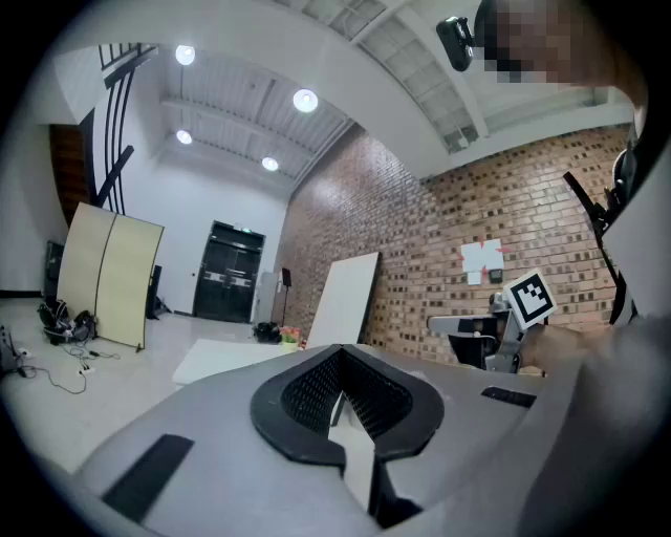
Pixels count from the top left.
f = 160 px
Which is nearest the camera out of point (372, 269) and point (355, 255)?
point (372, 269)
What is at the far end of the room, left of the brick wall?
It is a dark double door.
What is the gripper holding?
The gripper does not appear to be holding anything.
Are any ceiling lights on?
Yes, several round ceiling lights are on.
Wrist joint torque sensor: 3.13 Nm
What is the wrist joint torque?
The wrist joint torque is 3.13 Nm.
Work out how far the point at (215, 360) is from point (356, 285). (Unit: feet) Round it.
5 ft
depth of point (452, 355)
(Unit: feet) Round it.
3 ft
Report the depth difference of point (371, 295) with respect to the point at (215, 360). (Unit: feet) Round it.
3 ft
